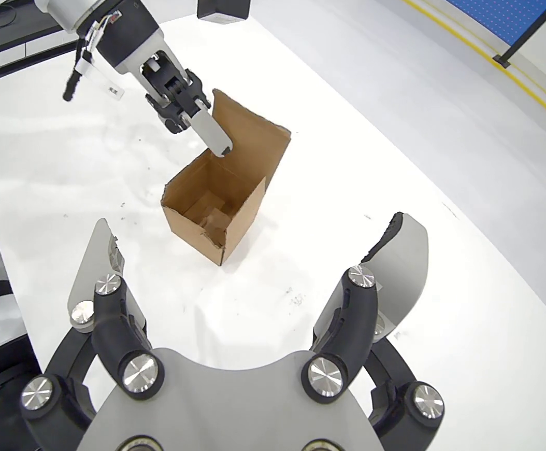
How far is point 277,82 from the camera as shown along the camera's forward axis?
452 mm

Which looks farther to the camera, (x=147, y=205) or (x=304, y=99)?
(x=304, y=99)

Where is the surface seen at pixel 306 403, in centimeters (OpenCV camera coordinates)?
(0.7, 4.0, 5.8)

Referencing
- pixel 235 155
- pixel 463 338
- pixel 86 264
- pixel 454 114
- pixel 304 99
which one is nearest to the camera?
pixel 86 264

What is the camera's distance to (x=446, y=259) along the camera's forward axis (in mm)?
388

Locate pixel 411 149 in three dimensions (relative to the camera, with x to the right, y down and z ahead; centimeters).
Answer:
(74.4, -41.5, 139.8)

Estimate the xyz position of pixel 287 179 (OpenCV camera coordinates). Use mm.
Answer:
(15, -68, 381)

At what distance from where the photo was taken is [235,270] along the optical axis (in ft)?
1.047

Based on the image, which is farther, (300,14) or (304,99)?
(300,14)

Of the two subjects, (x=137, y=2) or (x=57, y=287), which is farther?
(x=57, y=287)

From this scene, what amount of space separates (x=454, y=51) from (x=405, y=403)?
264.0 cm

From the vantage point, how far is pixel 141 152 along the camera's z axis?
1.140ft

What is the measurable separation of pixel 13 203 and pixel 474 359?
64.4 centimetres

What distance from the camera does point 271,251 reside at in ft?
1.106

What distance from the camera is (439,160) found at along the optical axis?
1.409m

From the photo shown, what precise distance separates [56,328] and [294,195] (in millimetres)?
336

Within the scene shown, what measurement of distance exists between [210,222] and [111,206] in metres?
0.136

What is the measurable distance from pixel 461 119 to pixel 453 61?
60.7 centimetres

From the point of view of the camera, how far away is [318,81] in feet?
1.556

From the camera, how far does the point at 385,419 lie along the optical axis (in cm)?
7.3

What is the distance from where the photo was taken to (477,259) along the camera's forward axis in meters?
0.400

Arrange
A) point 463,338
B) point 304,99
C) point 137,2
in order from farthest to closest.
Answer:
point 304,99, point 463,338, point 137,2

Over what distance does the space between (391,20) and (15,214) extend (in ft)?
8.480
